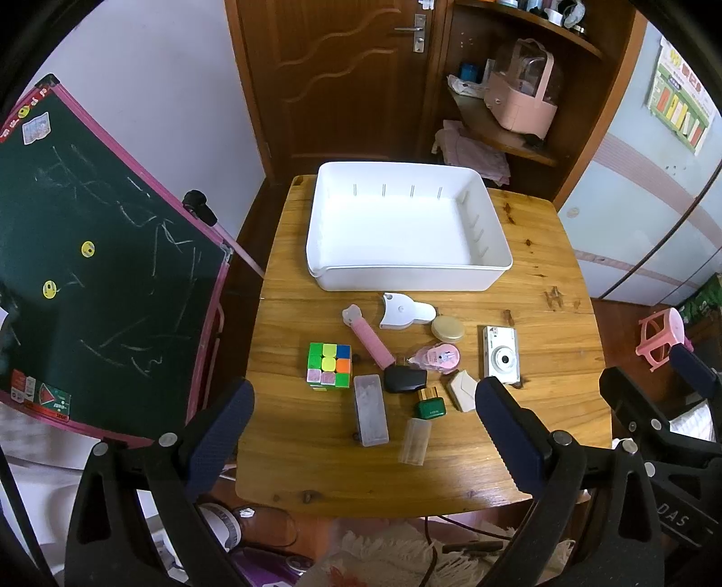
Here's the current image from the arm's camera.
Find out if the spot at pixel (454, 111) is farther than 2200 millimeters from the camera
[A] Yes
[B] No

[B]

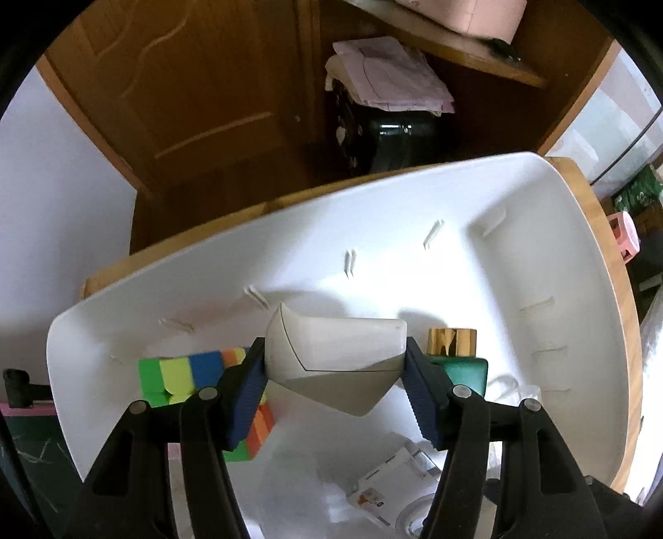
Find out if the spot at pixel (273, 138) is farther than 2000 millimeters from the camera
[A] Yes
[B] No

[B]

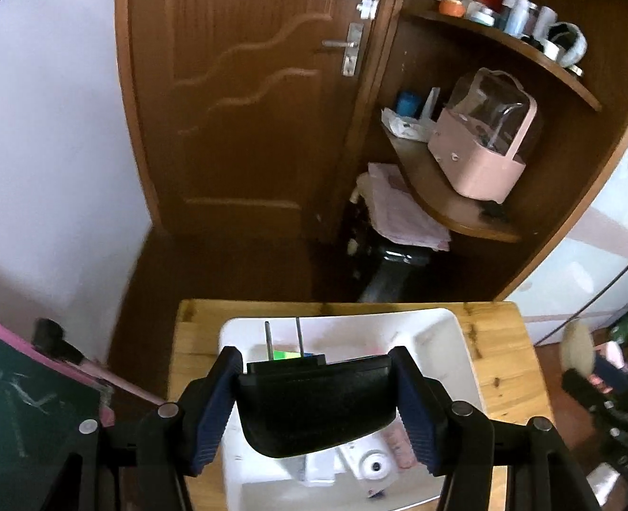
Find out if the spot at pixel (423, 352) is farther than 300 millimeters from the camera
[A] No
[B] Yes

[B]

